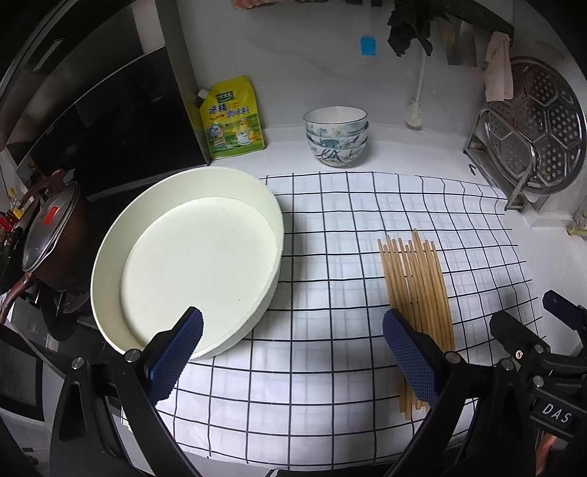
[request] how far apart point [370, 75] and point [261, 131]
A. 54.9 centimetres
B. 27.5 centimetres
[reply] B.
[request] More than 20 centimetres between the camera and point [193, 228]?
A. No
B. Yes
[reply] B.
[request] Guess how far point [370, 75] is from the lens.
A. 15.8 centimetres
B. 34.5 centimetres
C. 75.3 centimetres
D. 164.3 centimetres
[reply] B.
